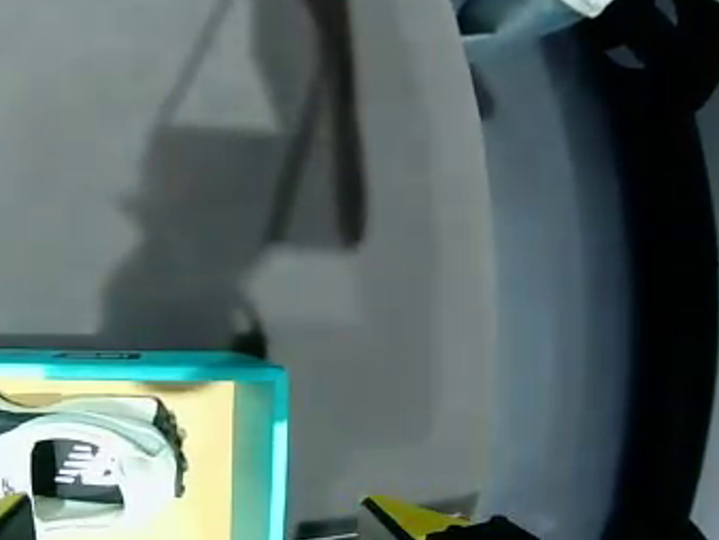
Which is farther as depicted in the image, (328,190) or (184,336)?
(328,190)

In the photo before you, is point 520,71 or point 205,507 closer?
point 205,507

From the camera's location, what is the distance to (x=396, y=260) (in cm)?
43.0

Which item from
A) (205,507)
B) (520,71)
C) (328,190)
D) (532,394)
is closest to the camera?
(205,507)

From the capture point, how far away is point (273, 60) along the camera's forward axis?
40.3cm

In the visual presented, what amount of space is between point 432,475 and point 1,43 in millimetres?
615

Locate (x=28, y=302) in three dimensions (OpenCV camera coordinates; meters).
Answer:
(-0.260, 0.019, 0.289)

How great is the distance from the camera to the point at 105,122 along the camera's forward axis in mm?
331

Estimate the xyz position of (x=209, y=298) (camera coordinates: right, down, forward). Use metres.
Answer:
(-0.122, 0.023, 0.353)

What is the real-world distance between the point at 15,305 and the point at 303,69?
1.124 ft

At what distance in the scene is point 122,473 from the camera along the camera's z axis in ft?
0.70

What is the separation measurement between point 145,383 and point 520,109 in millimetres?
545

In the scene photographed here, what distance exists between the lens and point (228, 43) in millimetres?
387

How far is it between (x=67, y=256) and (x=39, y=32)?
0.24m

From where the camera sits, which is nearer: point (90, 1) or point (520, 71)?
point (90, 1)

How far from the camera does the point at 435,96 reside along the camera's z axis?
0.48 metres

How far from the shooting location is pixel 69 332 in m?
0.30

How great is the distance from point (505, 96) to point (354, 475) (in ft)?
1.58

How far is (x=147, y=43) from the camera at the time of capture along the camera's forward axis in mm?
354

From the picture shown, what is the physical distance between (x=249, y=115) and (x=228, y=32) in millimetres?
97

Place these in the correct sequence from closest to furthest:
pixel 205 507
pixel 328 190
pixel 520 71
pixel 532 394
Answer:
pixel 205 507 < pixel 328 190 < pixel 532 394 < pixel 520 71

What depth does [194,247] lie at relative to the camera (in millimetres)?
352

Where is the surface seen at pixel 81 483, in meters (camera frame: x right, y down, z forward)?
(-0.191, 0.151, 0.248)
